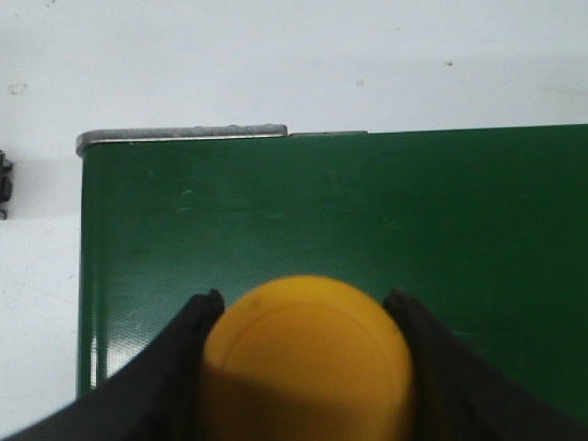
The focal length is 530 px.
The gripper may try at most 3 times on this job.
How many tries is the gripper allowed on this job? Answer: 3 tries
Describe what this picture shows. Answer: A dark green, flat-looking rectangular object lies on a white surface, with a rounded orange thing between dark gripper parts in the foreground.
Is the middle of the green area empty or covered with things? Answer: The middle of the green area looks empty.
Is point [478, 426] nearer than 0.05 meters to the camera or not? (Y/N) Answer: N.
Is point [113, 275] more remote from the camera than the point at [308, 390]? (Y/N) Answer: Y.
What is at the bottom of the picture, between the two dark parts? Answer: a rounded orange object
